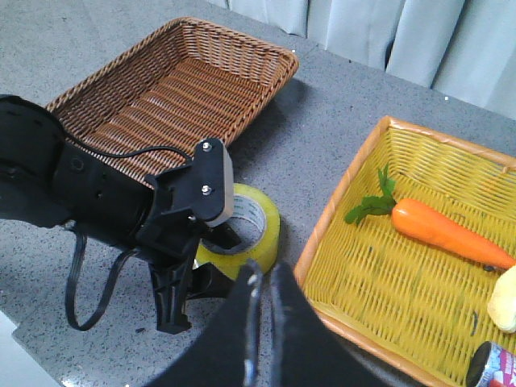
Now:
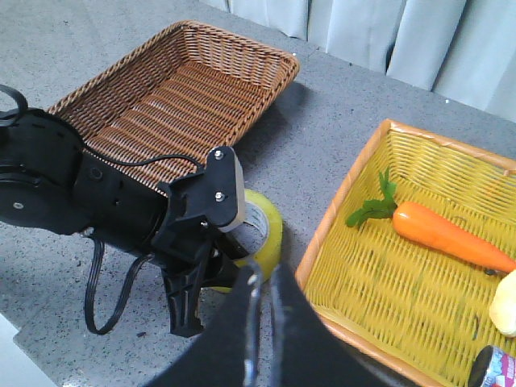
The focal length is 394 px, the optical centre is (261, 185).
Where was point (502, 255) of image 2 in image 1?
[501, 252]
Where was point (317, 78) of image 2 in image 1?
[316, 75]
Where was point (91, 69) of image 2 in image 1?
[90, 66]
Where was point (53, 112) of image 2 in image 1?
[51, 108]
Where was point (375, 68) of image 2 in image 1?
[374, 65]
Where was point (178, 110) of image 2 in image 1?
[177, 106]
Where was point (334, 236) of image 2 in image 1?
[333, 232]
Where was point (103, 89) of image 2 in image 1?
[102, 86]
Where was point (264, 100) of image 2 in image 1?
[263, 97]
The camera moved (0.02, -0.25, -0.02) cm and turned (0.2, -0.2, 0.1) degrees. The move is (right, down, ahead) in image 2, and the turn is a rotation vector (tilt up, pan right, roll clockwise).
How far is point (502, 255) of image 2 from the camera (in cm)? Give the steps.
In image 1: (501, 252)
Lens distortion: small
Without the rotation = (501, 252) rotated by (-0.2, 0.2, -0.1) degrees = (503, 253)
Shift in y = 253 - 255 = -2 px, too small to triangulate
Estimated depth ~ 42.3 cm
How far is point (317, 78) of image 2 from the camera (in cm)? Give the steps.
In image 1: (316, 75)
Lens distortion: small
Without the rotation = (316, 75) rotated by (-0.2, 0.2, -0.1) degrees = (317, 76)
Shift in y = 76 - 78 = -2 px, too small to triangulate
Estimated depth ~ 66.8 cm
